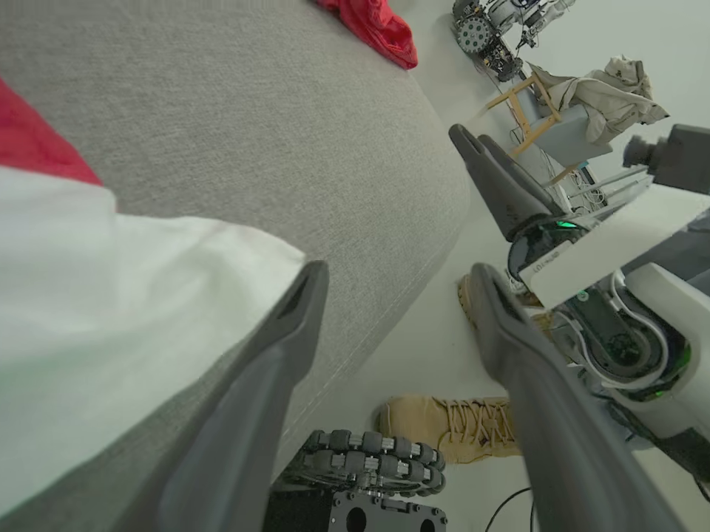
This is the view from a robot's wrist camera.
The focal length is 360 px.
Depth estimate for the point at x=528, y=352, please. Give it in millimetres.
69 millimetres.
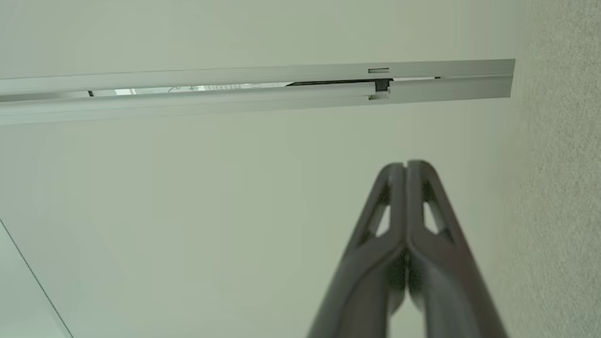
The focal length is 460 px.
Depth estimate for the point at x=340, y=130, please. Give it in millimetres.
825 millimetres.
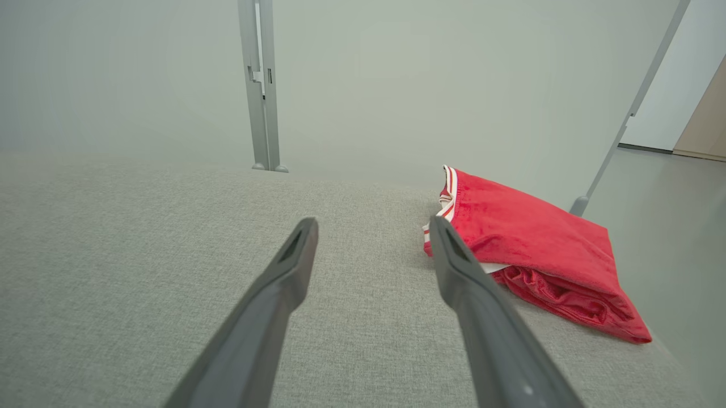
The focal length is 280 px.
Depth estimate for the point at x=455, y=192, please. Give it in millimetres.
349 millimetres.
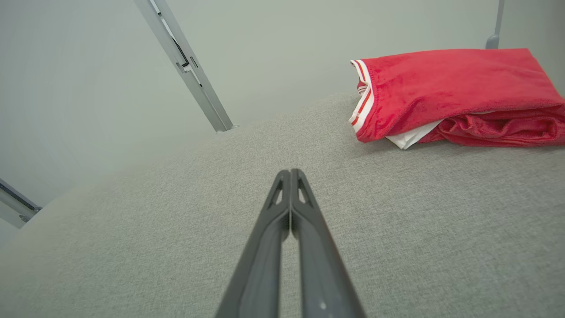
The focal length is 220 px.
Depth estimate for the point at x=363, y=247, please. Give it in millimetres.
182 millimetres.
